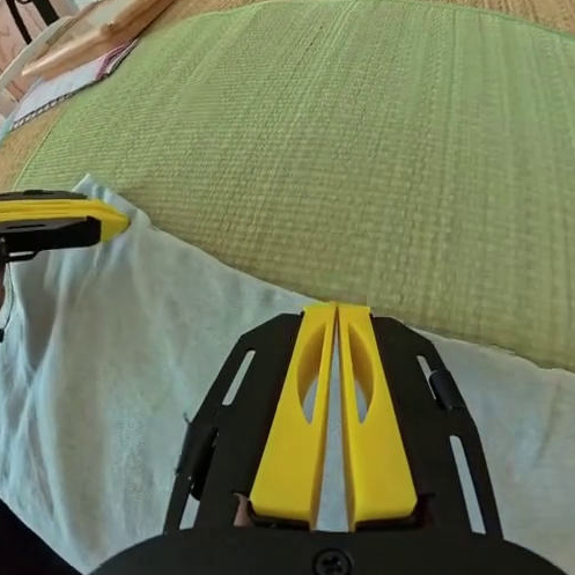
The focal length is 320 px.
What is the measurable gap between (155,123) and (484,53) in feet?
1.442

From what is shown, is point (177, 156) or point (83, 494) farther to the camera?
point (177, 156)

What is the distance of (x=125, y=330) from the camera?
273 millimetres

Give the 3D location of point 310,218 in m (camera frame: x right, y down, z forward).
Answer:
(0.019, -0.060, 0.279)

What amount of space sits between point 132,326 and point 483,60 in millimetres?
496

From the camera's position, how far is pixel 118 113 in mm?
443

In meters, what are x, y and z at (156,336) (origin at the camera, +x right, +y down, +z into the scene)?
(-0.111, 0.039, 0.263)

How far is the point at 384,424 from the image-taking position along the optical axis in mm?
71

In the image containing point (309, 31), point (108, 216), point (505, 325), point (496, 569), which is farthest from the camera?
point (309, 31)

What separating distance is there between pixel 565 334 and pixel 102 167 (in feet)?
1.802

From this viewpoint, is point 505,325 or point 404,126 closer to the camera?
point 505,325

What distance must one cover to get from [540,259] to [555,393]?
11.1 cm

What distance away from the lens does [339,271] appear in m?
0.254

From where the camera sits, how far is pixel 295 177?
299mm

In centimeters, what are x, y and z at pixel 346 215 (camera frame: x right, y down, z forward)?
(4.9, -6.1, 27.1)

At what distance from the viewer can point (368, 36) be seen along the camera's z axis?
0.363m

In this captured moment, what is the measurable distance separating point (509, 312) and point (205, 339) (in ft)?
0.784

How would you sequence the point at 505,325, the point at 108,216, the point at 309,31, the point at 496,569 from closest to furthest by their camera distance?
the point at 496,569 → the point at 505,325 → the point at 108,216 → the point at 309,31

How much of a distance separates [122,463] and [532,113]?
54.0 cm

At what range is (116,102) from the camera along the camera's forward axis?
0.462 metres

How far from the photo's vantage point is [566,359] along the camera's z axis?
18.5 cm

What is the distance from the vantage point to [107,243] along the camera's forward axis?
1.034 feet
